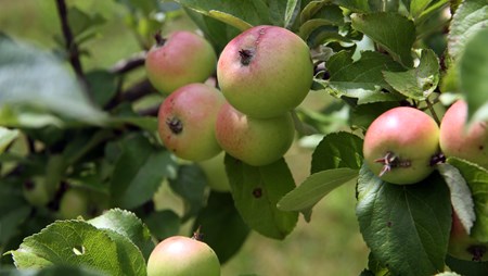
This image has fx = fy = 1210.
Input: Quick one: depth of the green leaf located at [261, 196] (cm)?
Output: 77.2 centimeters
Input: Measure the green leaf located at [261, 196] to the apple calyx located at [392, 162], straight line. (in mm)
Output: 162 millimeters
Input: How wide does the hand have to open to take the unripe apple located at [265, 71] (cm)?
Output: 5.2 centimeters
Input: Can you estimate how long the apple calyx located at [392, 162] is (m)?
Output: 0.018 meters
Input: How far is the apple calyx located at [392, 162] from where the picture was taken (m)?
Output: 0.626 meters
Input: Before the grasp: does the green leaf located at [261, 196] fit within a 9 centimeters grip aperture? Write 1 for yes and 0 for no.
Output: 1
